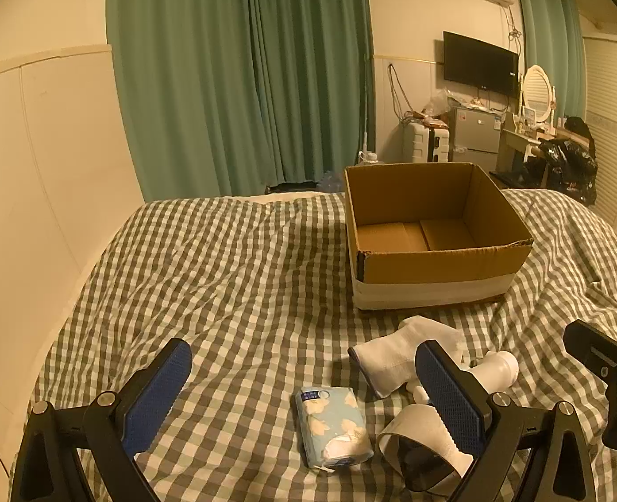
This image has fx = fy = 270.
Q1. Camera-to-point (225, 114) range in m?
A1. 1.42 meters

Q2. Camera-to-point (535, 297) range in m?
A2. 0.28 meters

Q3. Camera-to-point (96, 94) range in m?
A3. 0.47 meters

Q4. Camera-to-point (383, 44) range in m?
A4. 1.64 meters

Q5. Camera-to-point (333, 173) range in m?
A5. 2.14 meters

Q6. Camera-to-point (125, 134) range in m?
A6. 0.64 meters

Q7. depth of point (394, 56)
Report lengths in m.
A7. 1.67 meters

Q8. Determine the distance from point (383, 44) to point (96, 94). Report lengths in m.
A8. 2.04 meters

